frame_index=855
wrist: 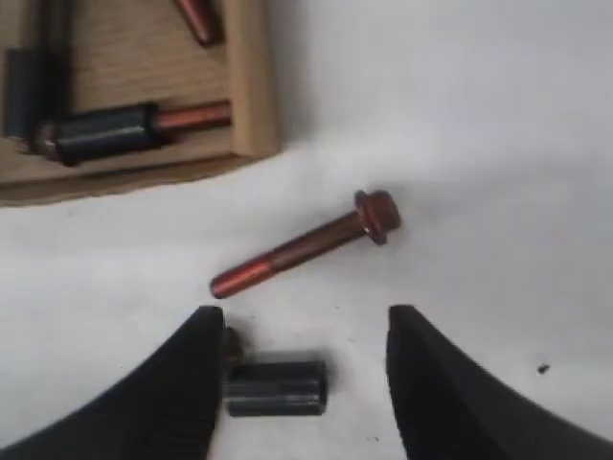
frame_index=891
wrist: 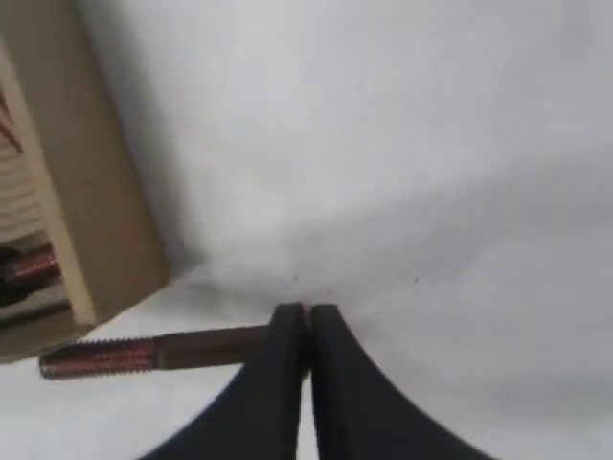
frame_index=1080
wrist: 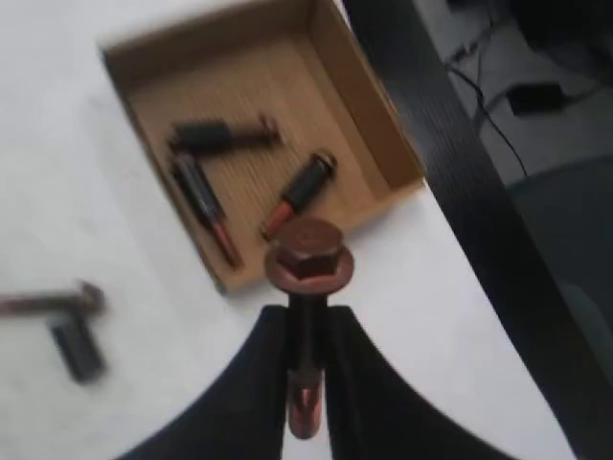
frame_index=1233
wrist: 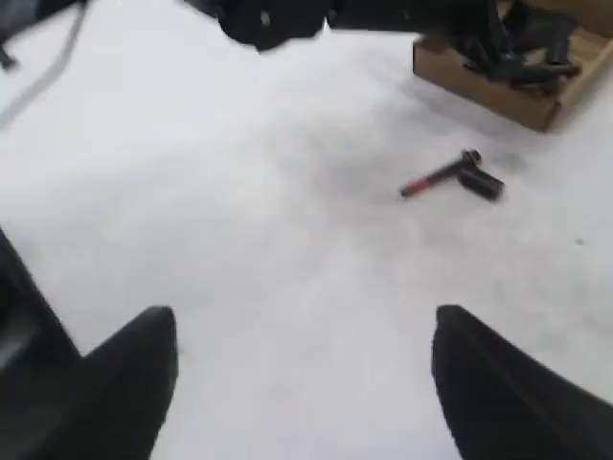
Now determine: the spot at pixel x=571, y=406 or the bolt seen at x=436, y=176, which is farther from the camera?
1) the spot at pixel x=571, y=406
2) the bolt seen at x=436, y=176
2

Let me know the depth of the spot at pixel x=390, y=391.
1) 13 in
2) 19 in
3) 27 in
1

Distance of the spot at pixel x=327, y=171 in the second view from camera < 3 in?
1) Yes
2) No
2

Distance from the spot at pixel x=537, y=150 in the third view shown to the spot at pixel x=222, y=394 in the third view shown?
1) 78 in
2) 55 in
2

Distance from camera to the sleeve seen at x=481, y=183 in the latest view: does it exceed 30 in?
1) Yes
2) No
2

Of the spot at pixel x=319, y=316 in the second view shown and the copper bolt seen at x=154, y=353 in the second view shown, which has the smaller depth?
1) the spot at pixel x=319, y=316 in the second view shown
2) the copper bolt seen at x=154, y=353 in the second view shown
1

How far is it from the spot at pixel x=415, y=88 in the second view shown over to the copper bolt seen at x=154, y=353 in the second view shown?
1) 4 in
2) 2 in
1

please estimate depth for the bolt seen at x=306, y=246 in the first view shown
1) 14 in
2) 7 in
2

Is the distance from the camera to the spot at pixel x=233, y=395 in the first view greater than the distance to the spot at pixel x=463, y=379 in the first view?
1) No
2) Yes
2

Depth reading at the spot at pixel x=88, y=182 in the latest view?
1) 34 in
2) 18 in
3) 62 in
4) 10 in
2

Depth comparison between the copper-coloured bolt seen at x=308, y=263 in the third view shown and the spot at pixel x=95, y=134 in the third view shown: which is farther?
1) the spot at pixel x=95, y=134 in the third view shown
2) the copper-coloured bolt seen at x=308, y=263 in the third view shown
1

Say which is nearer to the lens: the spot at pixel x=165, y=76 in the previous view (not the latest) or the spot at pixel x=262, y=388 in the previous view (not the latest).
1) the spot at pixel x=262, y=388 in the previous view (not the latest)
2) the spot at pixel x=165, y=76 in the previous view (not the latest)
1

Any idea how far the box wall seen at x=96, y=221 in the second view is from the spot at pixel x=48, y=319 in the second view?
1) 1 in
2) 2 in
2

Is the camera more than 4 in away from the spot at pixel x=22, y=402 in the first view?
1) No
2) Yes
2

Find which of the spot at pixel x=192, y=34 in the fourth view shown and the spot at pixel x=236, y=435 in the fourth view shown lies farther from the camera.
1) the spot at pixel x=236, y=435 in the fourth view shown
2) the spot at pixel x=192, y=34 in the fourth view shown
2

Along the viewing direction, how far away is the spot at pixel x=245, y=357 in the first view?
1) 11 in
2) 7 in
2

